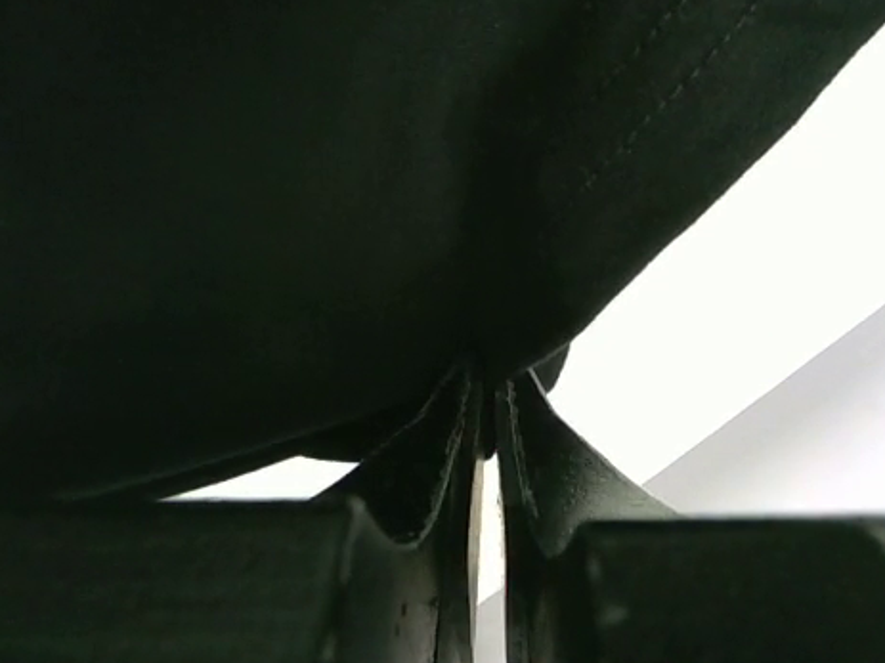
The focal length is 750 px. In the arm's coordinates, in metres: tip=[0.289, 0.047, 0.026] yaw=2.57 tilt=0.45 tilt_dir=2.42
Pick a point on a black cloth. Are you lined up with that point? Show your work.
Black cloth: pixel (280, 107)
Spot straight below the gripper: (452, 289)
Error right in the picture ≈ -0.023 m
Error up in the picture ≈ 0.065 m
Picture right, in the arm's axes = (cos(yaw), sin(yaw)) = (cos(2.57), sin(2.57)) = (-0.841, 0.541)
Picture up, in the arm's axes = (-sin(yaw), cos(yaw)) = (-0.541, -0.841)
Move = error right × picture right + error up × picture up = -0.023 × (-0.841, 0.541) + 0.065 × (-0.541, -0.841) = (-0.016, -0.067) m
Target = tip + move = (0.289, 0.047) + (-0.016, -0.067) = (0.273, -0.020) m
Length of the move = √((-0.016)² + (-0.067)²) = 0.069 m
Lined up (within 0.02 m)? 0.069 ≥ 0.02, so no
